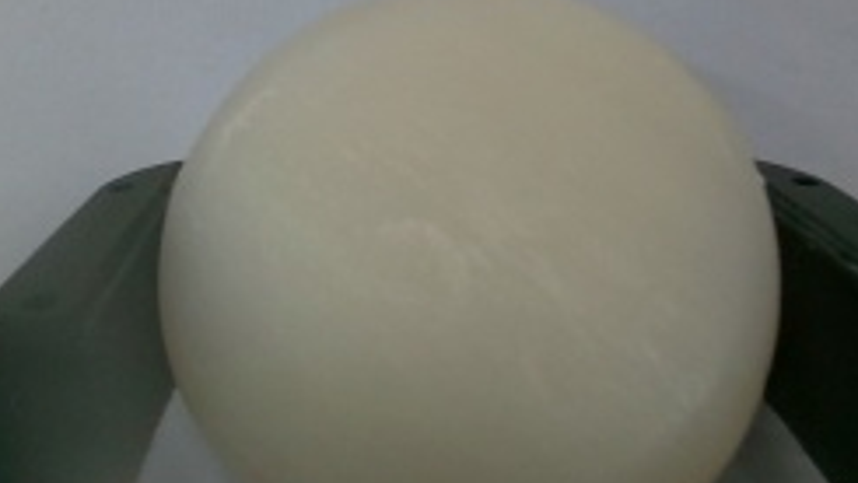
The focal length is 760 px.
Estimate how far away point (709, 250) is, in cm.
7.2
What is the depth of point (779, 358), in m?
0.08
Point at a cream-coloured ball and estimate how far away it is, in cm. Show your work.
Pixel: (467, 243)
Edges: (162, 283), (775, 283)
Apparent span = 775 - 162 = 613 px
True span ≈ 6.1 cm
Distance from the camera = focal length · true span / apparent span = 760 · 6.1 / 613 = 7.6 cm
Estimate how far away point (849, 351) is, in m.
0.07
